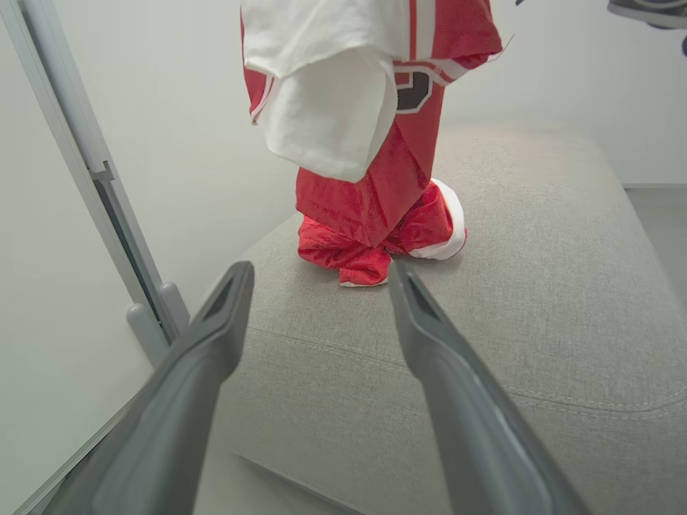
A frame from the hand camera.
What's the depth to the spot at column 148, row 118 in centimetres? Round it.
63 centimetres
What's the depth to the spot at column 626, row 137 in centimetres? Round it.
99 centimetres
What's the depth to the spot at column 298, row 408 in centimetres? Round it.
37 centimetres
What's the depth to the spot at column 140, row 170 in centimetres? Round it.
63 centimetres
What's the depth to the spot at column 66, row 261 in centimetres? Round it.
53 centimetres
